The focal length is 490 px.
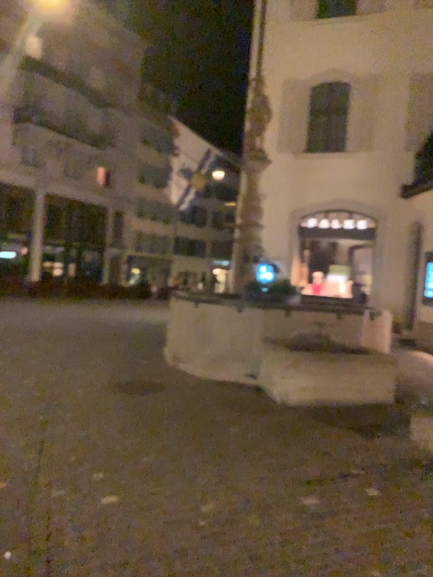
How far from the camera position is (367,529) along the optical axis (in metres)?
3.00

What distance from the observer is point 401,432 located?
15.6ft

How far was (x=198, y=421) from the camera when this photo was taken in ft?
15.9

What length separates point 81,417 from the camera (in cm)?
472

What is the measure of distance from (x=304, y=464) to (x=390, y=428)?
4.65 feet

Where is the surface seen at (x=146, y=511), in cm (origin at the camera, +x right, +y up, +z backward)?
(-44, -145, -309)

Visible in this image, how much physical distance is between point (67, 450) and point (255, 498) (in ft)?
5.32

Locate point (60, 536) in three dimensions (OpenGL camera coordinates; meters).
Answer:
(-0.89, -1.46, -2.80)

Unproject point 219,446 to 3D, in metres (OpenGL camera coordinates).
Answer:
(0.03, -1.43, -4.24)

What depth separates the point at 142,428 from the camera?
4.58 m

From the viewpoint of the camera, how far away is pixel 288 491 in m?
3.44

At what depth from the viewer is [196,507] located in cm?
316

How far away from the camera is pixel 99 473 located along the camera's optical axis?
11.8ft

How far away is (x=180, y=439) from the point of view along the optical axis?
172 inches
